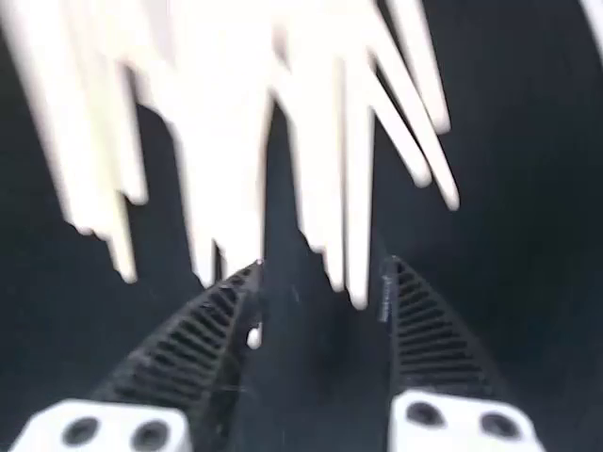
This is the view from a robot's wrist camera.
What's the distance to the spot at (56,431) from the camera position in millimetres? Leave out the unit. 72
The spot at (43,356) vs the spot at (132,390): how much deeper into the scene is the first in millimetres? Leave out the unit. 69
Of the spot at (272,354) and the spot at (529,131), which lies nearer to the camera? spot at (529,131)
